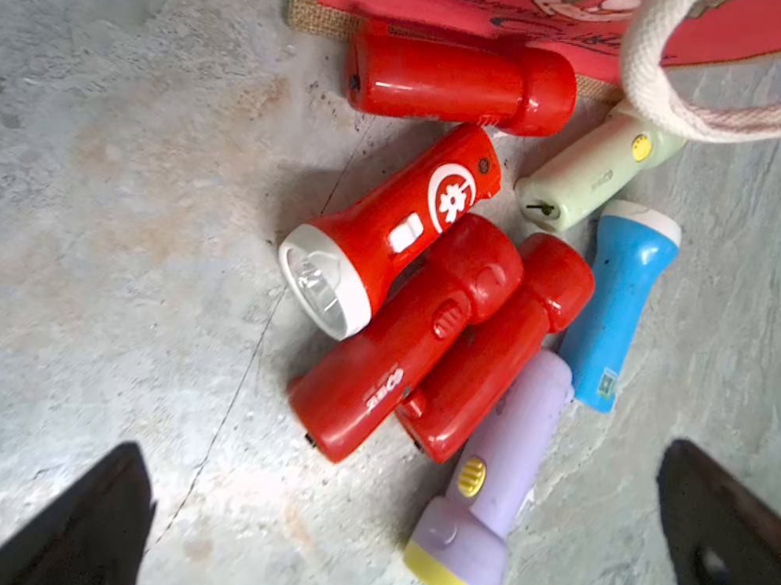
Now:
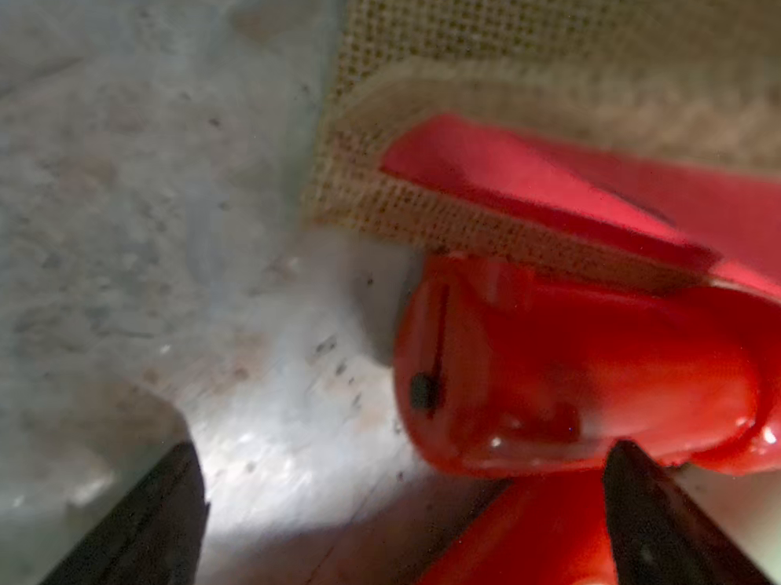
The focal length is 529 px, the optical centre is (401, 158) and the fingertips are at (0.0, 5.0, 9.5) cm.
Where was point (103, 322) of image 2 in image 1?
[225, 68]
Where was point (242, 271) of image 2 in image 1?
[272, 51]
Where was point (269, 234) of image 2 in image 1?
[279, 36]
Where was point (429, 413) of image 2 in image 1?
[357, 90]
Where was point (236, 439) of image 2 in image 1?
[283, 124]
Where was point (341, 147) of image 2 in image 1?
out of view
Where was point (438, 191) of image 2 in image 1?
[350, 13]
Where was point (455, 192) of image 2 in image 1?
[358, 13]
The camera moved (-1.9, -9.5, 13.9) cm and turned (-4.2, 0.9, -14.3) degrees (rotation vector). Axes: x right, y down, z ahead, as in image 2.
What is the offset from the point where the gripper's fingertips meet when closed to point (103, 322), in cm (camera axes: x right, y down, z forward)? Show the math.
Same point in image 1: (225, 68)
Lens distortion: small
Without the rotation = (225, 68) rotated by (4.2, -0.9, 14.3) degrees = (246, -16)
Shift in y = -16 - 322 = -338 px
Pixels from centre = -16 - 158 = -174 px
Depth = (focal length * move down - pixels from centre * move ahead) / shift = (529 * (-9.5) - (-174) * 13.9) / (-338) = (-5025.5 - (-2418.6)) / (-338) = -2606.9 / (-338) = 7.7 cm
Right of the camera ~ -4.3 cm
Down from the camera ~ 2.2 cm
Offset = (right, down, depth) - fingertips = (-4.3, 2.2, 7.7) - (0.0, 5.0, 9.5) = (-4.3, -2.8, -1.8) cm
Between the fingers? no
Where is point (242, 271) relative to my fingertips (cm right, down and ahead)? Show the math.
Same point in image 1: (272, 51)
Lens distortion: small
Without the rotation = (272, 51) rotated by (4.2, -0.9, 14.3) degrees = (297, -21)
Shift in y = -21 - 271 = -292 px
Pixels from centre = -21 - 158 = -179 px
Depth = (focal length * move down - pixels from centre * move ahead) / shift = (529 * (-9.5) - (-179) * 13.9) / (-292) = (-5025.5 - (-2488.1)) / (-292) = -2537.4 / (-292) = 8.7 cm
Right of the camera ~ -2.6 cm
Down from the camera ~ 1.7 cm
Offset = (right, down, depth) - fingertips = (-2.6, 1.7, 8.7) - (0.0, 5.0, 9.5) = (-2.6, -3.3, -0.8) cm
Between the fingers? no
